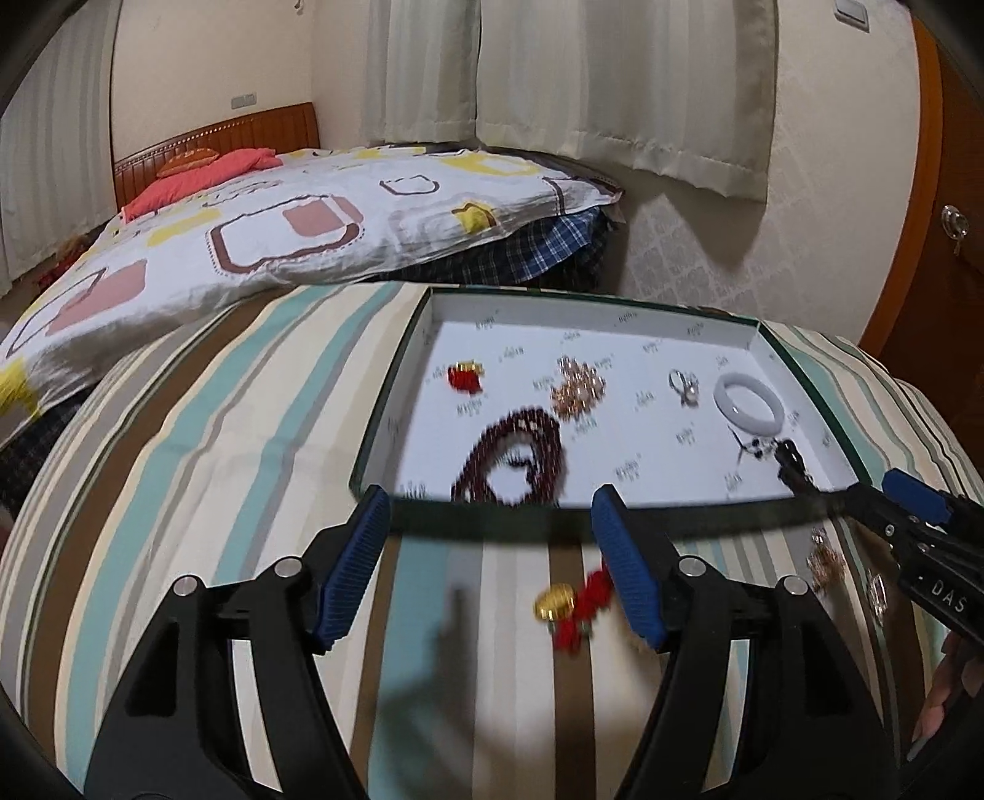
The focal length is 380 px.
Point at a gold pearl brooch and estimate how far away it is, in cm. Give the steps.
Location: (579, 391)
Endpoints: (555, 386), (602, 397)
Size in pixels = sqrt((602 - 555)**2 + (397 - 386)**2) = 48 px
Actual size ~ 3.4 cm
Depth = focal length * actual size / size in pixels = 380 * 3.4 / 48 = 26.9 cm
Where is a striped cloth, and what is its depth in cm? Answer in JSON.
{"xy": [185, 462], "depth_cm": 19.4}
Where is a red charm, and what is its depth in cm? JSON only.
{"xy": [466, 376], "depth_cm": 26.0}
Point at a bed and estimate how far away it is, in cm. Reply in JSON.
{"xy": [277, 234], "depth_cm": 48.6}
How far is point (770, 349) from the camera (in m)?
0.292
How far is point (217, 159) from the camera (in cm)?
129.4
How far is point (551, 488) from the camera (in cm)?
19.2
